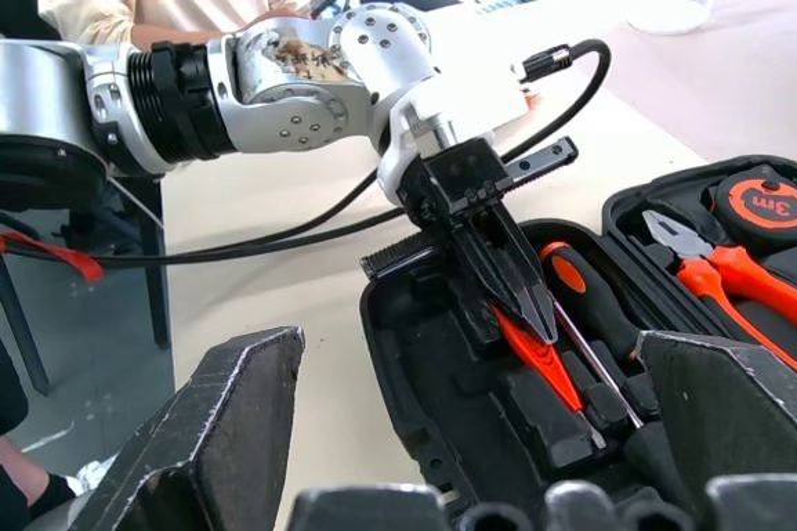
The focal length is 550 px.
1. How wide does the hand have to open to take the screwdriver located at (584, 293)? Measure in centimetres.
2.5 cm, roughly.
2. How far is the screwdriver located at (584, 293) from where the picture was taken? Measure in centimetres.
It's roughly 28.2 cm from the lens.
